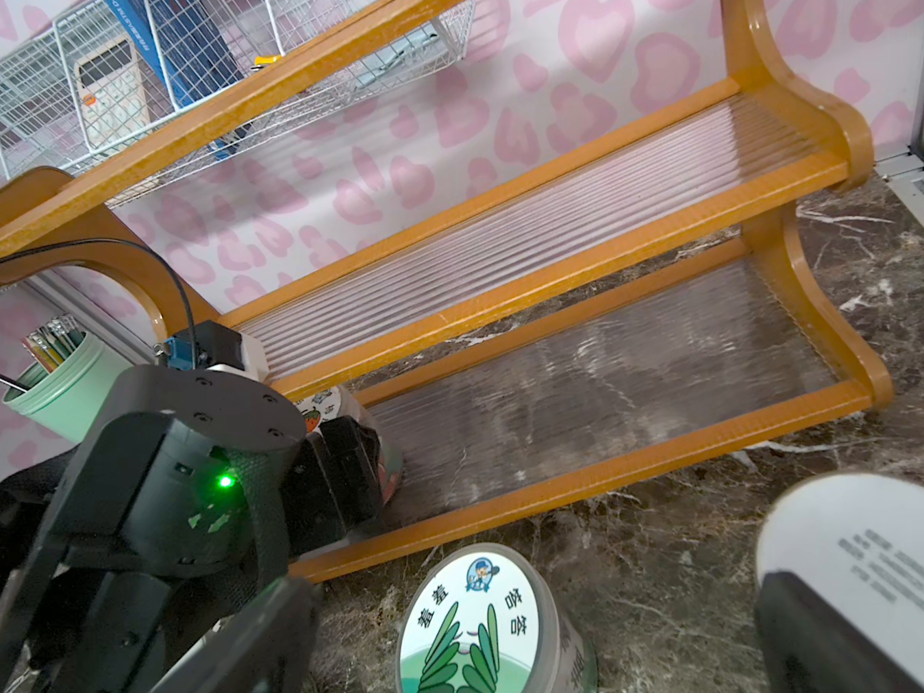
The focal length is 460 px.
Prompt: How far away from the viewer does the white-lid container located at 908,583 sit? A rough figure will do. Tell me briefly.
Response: It's roughly 17 cm from the lens.

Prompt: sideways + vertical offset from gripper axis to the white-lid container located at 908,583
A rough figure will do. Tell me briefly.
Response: Move 14 cm to the right and 6 cm down.

